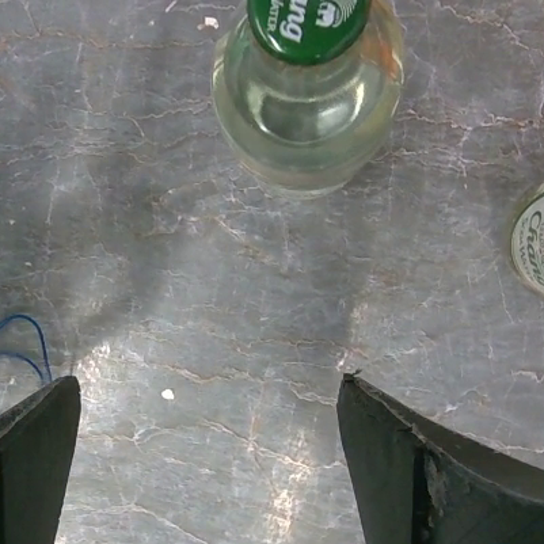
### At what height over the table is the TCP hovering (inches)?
6 in

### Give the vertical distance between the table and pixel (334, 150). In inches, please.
5 in

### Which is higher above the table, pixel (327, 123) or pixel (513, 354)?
pixel (327, 123)

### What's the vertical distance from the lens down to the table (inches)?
12 in

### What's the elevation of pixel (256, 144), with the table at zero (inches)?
5 in

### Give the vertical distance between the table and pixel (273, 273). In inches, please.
0 in

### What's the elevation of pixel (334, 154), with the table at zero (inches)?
5 in

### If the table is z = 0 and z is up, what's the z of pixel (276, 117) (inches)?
5 in

